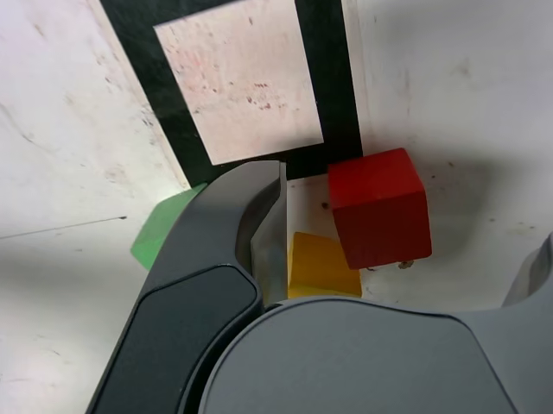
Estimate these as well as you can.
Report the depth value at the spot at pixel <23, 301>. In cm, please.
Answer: around 27.9 cm
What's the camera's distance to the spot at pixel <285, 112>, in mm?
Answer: around 158 mm
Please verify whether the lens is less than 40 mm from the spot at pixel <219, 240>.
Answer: no
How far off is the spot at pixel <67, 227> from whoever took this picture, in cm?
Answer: around 22.0 cm
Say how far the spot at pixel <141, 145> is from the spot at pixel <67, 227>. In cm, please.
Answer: around 9.1 cm
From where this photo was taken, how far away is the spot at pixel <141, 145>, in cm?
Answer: around 17.7 cm
